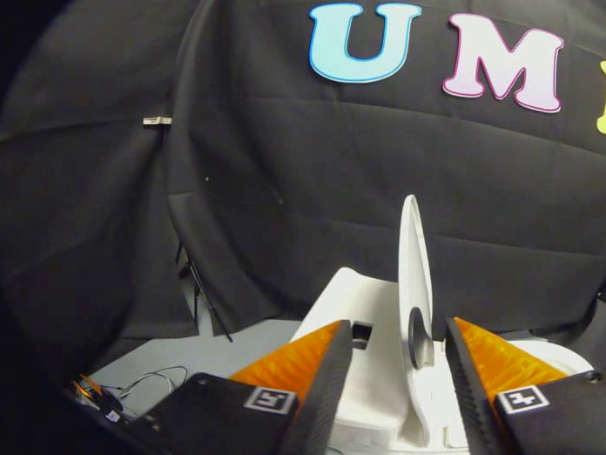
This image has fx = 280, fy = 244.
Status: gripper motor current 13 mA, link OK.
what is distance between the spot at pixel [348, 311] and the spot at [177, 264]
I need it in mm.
About 1035 millimeters

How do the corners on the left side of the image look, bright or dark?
Very dark

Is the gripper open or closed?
The gripper is open, with a gap between its two fingers.

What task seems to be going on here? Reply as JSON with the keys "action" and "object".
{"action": "reaching for or handling", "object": "upright white panel or lid"}

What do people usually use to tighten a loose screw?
A screwdriver

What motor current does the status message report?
The status message reports a gripper motor current of 13 mA.

